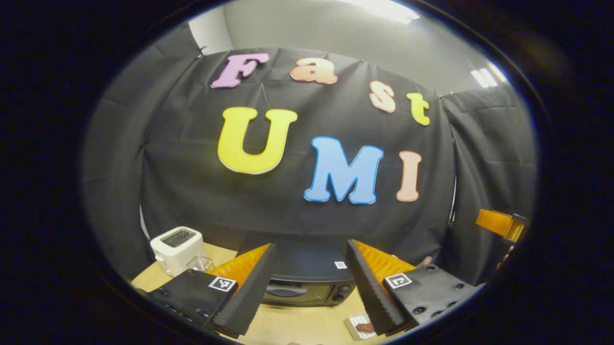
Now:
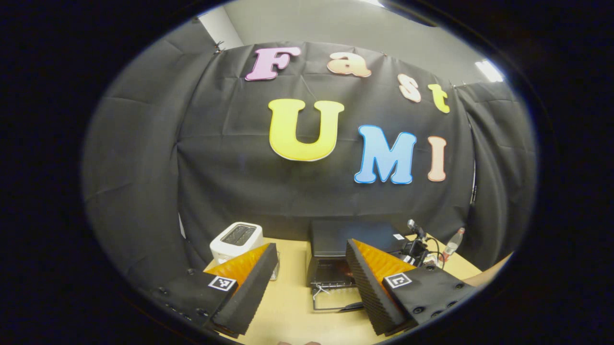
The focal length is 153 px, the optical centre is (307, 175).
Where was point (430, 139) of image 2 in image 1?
[401, 154]
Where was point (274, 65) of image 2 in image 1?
[240, 72]
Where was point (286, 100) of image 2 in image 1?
[239, 109]
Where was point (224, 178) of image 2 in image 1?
[178, 184]
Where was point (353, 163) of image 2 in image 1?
[304, 179]
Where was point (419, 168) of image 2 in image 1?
[386, 186]
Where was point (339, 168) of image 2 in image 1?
[289, 183]
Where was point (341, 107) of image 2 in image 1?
[294, 117]
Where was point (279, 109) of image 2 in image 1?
[231, 117]
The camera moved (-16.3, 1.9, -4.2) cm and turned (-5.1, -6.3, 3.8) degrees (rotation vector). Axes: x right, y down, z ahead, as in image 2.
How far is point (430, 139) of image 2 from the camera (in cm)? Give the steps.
Same point in image 1: (401, 154)
Lens distortion: too large to triangulate
Depth ≈ 67.5 cm
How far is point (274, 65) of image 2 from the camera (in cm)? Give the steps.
Same point in image 1: (240, 72)
Lens distortion: too large to triangulate
Depth ≈ 60.1 cm
